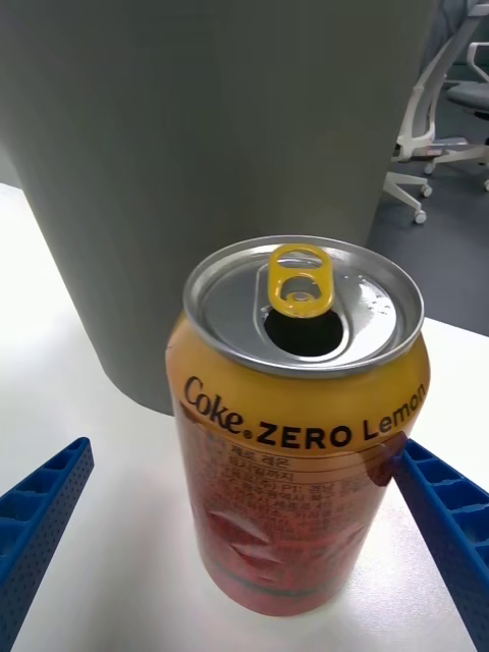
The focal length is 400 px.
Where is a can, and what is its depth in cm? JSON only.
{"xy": [292, 397], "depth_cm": 8.0}
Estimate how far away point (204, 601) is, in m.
0.151
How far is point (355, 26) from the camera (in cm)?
11.8
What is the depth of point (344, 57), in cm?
12.2
